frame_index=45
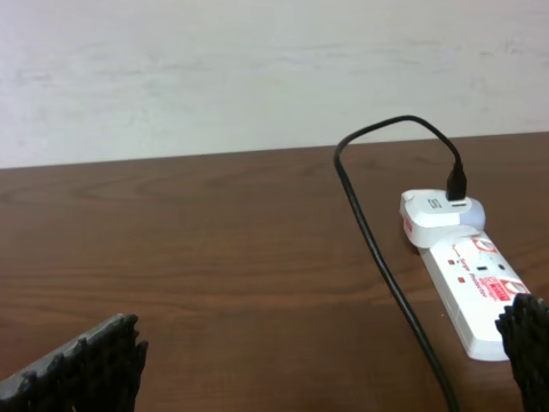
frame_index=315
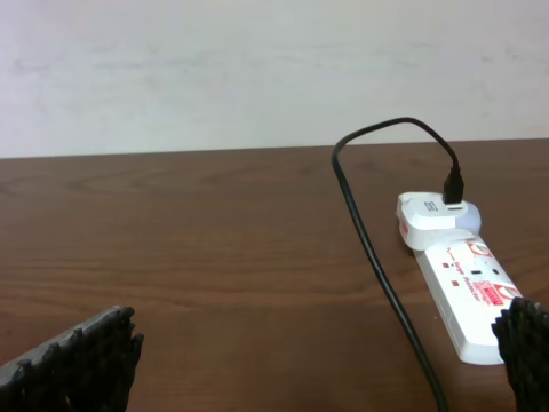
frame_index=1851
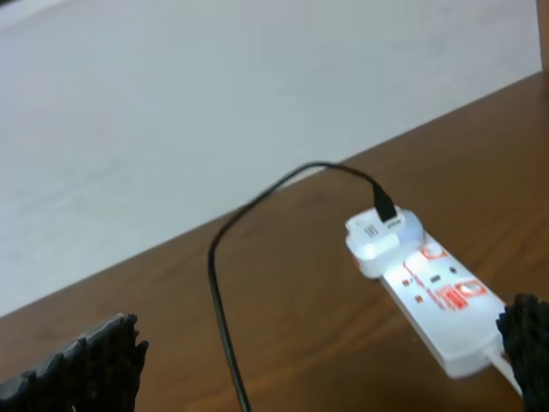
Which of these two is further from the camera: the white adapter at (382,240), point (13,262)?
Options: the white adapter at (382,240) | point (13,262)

point (13,262)

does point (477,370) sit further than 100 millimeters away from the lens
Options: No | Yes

Yes

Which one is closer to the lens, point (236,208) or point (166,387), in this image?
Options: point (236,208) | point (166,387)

point (166,387)

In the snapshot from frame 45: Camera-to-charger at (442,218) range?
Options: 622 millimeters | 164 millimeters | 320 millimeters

320 millimeters

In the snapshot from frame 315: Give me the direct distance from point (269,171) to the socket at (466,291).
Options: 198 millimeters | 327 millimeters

327 millimeters

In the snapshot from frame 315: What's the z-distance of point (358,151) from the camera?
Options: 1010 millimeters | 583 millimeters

583 millimeters

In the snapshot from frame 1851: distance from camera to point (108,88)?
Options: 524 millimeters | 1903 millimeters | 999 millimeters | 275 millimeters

524 millimeters

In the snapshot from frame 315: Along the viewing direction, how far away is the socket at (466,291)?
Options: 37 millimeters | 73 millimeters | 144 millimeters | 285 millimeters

285 millimeters

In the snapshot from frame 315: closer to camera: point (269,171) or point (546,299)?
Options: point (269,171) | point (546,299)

point (546,299)

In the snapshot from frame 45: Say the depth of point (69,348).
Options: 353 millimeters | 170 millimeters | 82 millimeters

82 millimeters

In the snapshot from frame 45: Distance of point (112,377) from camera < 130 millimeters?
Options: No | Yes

Yes

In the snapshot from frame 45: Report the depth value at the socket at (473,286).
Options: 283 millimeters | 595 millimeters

283 millimeters

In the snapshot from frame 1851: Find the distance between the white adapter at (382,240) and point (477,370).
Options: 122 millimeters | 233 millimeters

122 millimeters

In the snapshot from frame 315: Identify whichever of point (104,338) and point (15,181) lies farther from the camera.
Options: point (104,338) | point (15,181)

point (15,181)

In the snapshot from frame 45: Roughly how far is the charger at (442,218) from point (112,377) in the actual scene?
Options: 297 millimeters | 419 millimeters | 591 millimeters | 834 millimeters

297 millimeters

